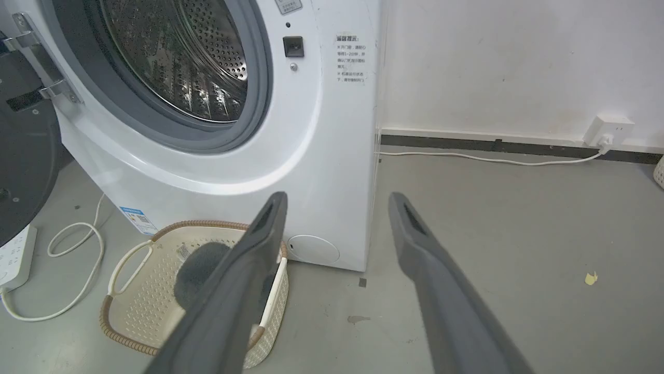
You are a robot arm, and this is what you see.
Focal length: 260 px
Q1. How distant is the spot at [136, 283] from the basket near [151, 291]?
A1. 4.1 cm.

Q2. Which is further off, the spot at [488, 97] or the spot at [142, 17]?
A2. The spot at [488, 97].

